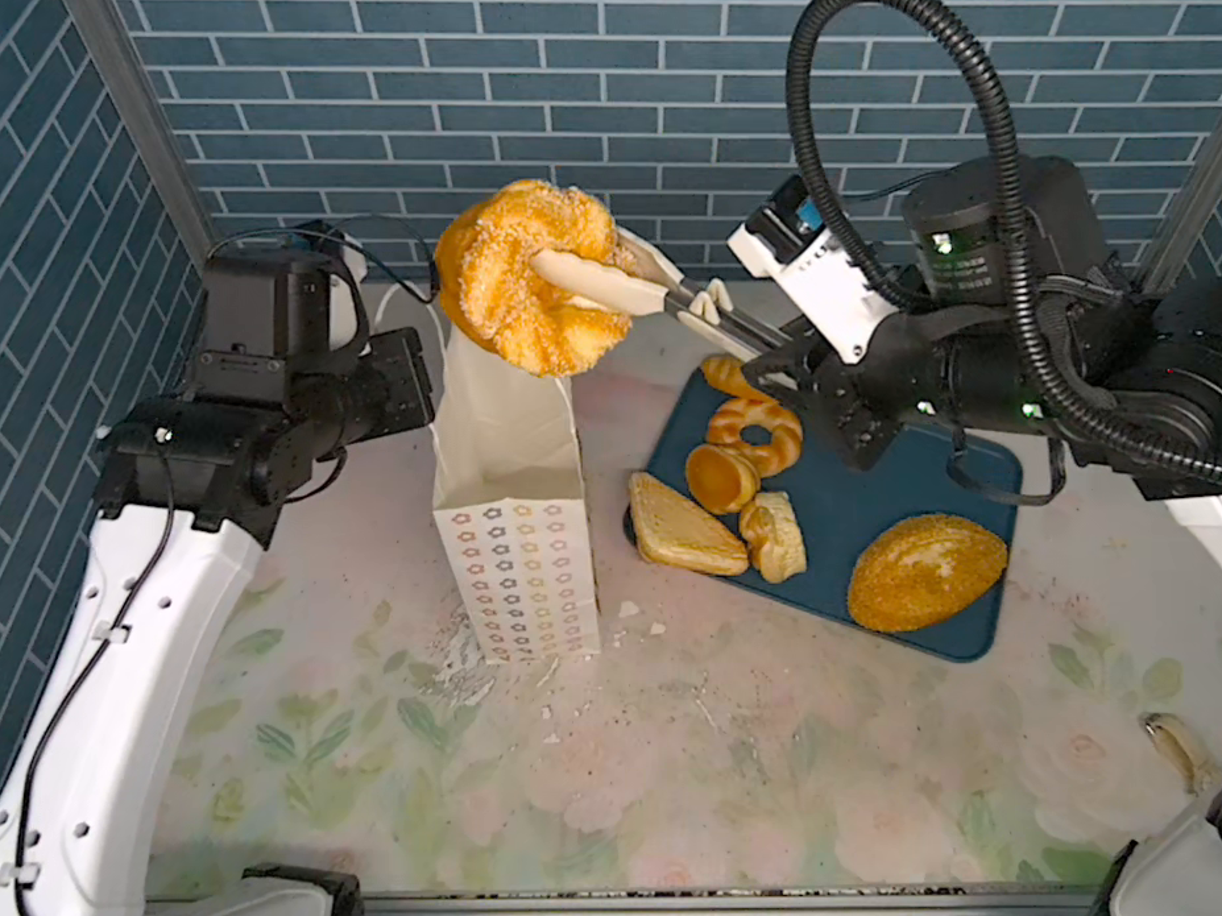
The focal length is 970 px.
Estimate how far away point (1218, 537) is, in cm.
39.3
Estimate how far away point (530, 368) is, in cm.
60.2
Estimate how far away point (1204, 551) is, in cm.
41.3
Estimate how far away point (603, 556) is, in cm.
99.4
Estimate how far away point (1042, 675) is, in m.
0.918
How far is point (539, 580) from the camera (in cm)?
79.3
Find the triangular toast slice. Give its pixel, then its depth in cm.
(670, 530), 94.8 cm
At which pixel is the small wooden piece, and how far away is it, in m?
(1163, 729), 0.861 m
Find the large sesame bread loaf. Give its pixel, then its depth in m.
(915, 572), 0.920 m
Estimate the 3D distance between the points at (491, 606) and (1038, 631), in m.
0.532
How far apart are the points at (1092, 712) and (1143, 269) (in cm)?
63.1
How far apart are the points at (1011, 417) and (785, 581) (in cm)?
54.4
